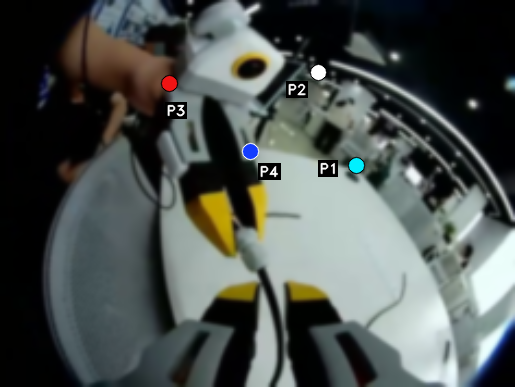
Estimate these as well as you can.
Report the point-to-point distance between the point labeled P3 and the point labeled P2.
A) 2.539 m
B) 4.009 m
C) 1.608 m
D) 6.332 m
D
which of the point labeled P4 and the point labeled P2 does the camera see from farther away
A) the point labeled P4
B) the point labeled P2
B
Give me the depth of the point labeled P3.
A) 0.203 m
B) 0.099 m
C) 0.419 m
B
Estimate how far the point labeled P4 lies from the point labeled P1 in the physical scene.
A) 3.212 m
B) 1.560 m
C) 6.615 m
A
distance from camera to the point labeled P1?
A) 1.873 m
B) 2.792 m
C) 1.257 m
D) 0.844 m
B
